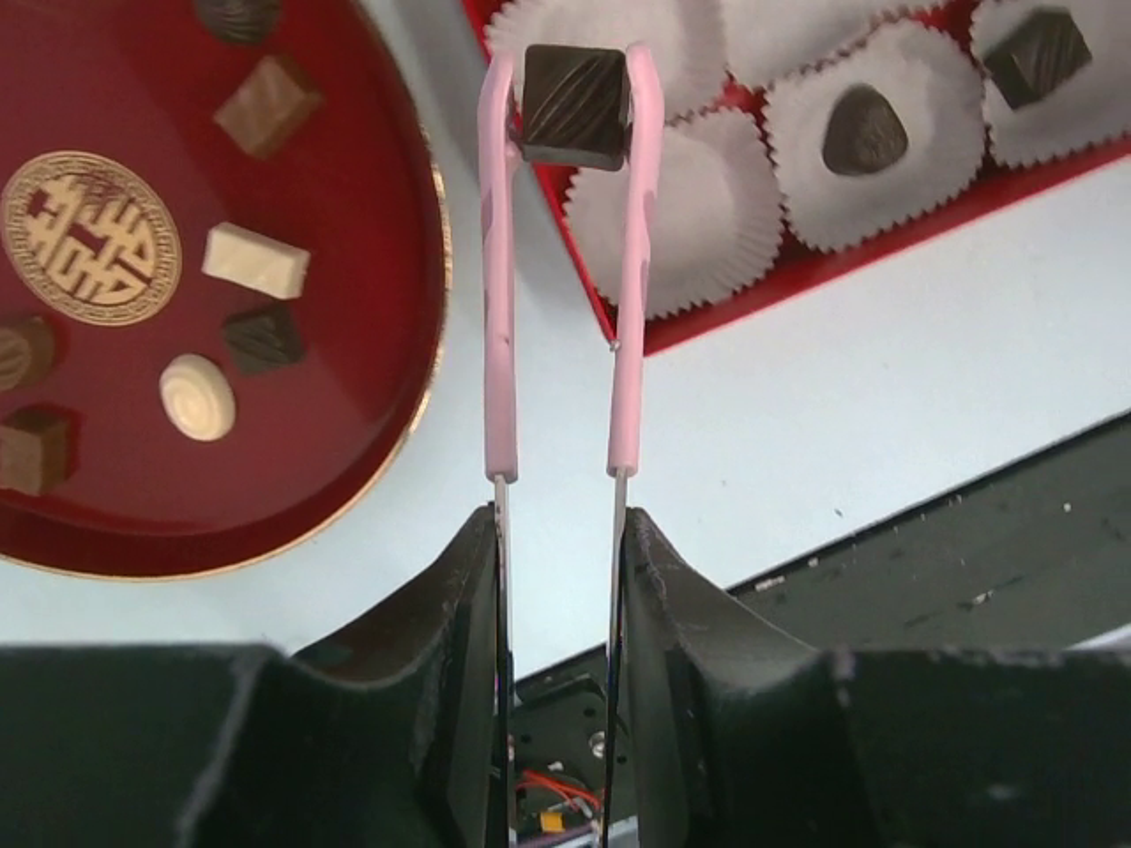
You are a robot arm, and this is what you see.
In the camera's frame, with x forward, y left, z up, what is the (x, y, z) position of the brown bar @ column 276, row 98 in cm? (25.2, 10.9, 12.2)
